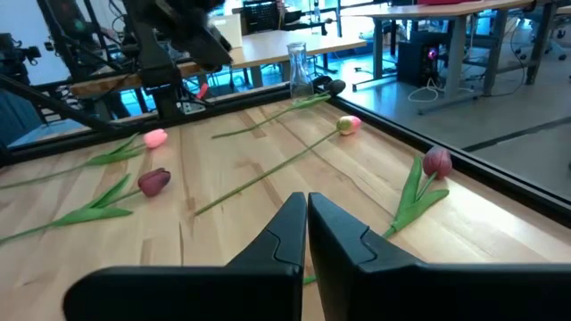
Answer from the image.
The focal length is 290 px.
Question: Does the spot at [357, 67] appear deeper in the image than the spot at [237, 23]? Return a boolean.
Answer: true

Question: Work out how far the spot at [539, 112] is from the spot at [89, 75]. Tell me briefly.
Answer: Just about 10.9 feet.

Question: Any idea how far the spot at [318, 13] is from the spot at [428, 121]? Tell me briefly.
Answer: Estimated: 9.0 feet.

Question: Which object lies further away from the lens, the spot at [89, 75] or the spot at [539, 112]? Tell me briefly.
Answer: The spot at [539, 112], I'd say.

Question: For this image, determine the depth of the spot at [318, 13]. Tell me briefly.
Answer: 14.3 feet.

